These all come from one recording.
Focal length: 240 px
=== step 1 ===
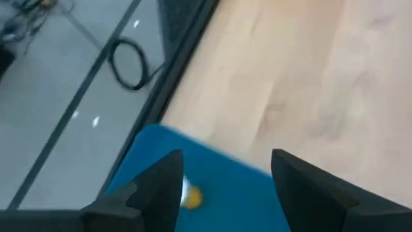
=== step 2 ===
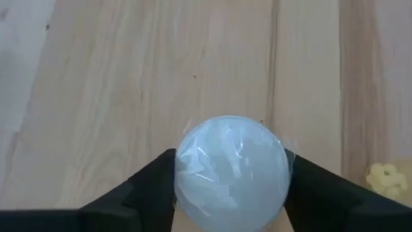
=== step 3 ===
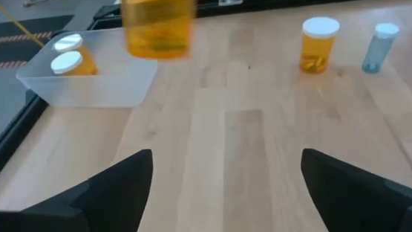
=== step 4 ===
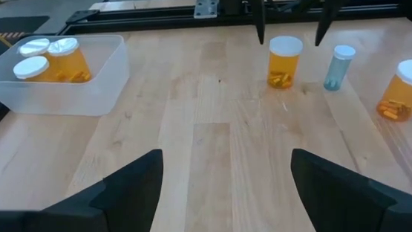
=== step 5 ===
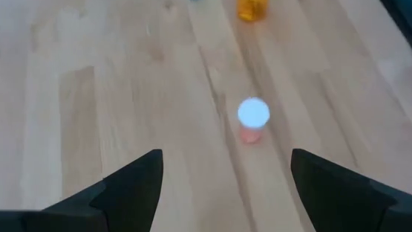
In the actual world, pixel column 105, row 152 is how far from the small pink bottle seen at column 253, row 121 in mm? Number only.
172

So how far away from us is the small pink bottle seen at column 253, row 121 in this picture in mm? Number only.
199

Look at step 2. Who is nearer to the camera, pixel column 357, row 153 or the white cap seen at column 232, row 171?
white cap seen at column 232, row 171

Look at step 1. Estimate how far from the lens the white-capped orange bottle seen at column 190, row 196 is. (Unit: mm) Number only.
202

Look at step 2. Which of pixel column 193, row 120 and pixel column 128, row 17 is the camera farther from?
pixel column 128, row 17

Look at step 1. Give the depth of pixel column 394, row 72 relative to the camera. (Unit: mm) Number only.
239

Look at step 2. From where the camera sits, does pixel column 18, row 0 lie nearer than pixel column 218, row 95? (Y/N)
N

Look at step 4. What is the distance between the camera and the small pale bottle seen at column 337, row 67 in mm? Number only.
327

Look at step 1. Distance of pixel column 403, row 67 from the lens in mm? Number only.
238

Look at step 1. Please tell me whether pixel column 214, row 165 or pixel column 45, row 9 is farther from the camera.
pixel column 45, row 9

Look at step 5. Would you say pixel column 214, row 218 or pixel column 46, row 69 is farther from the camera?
pixel column 46, row 69

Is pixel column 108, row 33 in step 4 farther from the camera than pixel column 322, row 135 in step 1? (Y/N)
Y

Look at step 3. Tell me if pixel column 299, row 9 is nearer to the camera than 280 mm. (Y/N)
N

